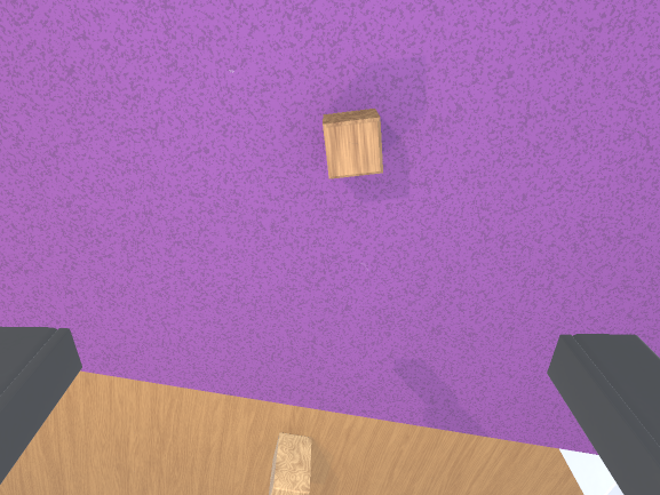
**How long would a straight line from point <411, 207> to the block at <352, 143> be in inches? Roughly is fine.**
2 in

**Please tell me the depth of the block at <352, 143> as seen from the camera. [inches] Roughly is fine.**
7 in

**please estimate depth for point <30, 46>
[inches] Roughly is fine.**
7 in

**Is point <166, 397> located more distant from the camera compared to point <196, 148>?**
yep

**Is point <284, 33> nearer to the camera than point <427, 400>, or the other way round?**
point <284, 33>

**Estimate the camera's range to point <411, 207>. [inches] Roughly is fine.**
9 in

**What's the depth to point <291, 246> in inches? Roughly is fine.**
9 in

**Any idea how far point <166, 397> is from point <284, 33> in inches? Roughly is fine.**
61 in

